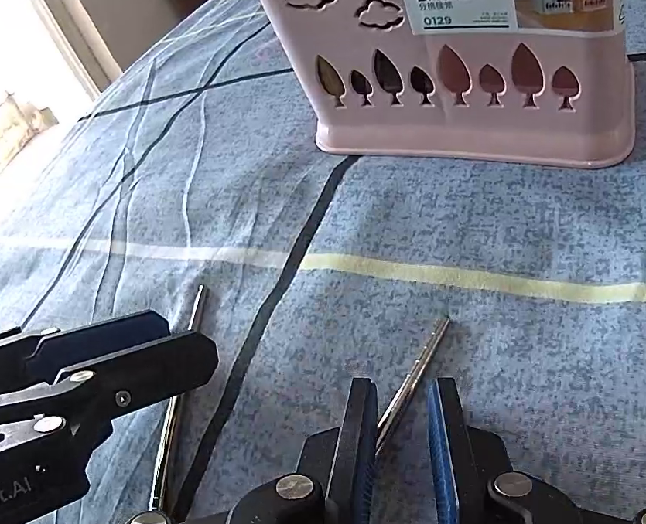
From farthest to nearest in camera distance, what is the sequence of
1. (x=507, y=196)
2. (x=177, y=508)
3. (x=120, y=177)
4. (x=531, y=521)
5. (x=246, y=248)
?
(x=120, y=177)
(x=246, y=248)
(x=507, y=196)
(x=177, y=508)
(x=531, y=521)

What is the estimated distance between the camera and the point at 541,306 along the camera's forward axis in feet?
0.423

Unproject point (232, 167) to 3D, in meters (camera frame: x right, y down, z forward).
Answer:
(-0.047, -0.048, 0.237)

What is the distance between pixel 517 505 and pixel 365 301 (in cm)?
9.3

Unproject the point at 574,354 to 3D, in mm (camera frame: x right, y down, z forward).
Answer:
(68, 25, 115)

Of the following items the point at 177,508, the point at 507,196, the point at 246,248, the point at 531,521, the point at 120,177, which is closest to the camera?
the point at 531,521

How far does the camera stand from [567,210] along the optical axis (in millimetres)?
145

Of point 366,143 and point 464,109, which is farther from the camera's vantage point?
point 366,143

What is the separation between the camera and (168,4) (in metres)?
1.313

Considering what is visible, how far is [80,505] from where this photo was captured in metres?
0.145

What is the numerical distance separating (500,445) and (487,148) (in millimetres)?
122

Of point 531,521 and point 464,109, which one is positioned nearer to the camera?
point 531,521

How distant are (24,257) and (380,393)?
0.933ft

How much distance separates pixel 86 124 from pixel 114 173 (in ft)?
0.538

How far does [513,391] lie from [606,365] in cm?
2.7

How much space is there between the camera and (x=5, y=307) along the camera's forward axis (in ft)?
0.855

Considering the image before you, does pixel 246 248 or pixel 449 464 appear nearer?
pixel 449 464

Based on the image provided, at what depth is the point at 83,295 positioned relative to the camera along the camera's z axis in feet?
0.735

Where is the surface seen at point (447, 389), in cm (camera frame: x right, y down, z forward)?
(3.0, 3.1, 11.1)

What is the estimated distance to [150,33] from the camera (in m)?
1.300

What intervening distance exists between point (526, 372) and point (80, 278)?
0.223 m

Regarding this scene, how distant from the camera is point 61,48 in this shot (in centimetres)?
118.0

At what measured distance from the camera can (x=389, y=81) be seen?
7.10 inches
